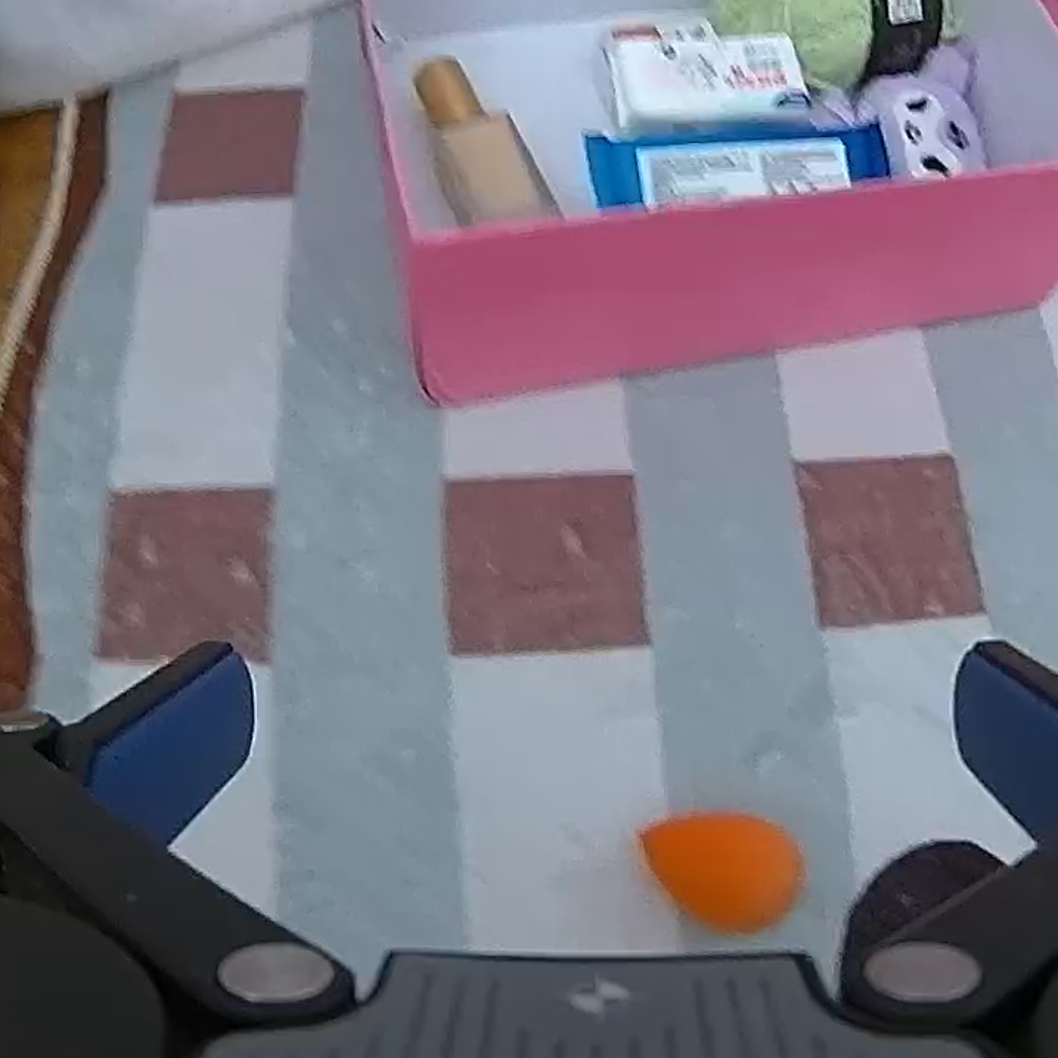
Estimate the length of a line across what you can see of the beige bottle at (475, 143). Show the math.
True size ≈ 3.6 cm
Opposite edges: (434, 163), (514, 126)
Size in the image = √((514 - 434)² + (163 - 126)²) = 88 px
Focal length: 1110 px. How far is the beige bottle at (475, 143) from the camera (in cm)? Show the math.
Distance = focal length × true size / size in the image = 1110 × 3.6 / 88 = 45.4 cm
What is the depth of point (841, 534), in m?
0.408
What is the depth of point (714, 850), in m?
0.322
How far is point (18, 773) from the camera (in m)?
0.077
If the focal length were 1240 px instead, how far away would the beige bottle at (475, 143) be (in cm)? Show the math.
Distance = focal length × true size / size in the image = 1240 × 3.6 / 88 = 50.7 cm
